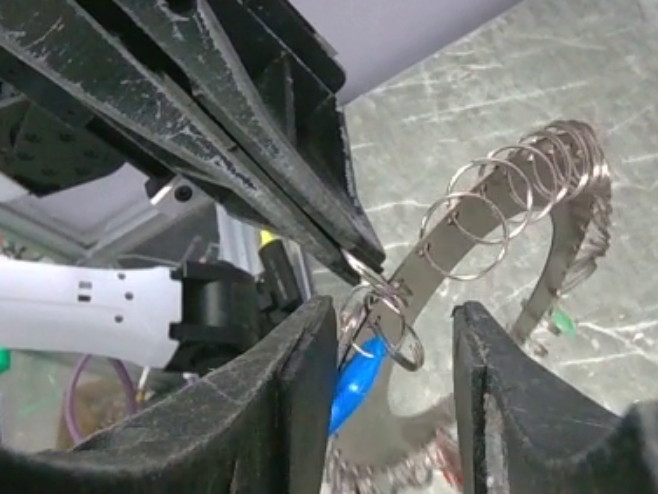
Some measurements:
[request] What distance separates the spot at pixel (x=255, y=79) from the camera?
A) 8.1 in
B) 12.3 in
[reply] A)
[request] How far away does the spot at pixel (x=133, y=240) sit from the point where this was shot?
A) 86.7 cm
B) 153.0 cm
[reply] A)
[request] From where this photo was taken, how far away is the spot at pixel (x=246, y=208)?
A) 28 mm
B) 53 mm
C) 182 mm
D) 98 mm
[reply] C)
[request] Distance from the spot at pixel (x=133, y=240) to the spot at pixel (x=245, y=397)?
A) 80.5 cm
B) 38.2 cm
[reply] A)
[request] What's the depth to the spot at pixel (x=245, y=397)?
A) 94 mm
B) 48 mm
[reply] A)
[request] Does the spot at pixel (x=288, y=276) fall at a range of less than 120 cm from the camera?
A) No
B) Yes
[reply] B)
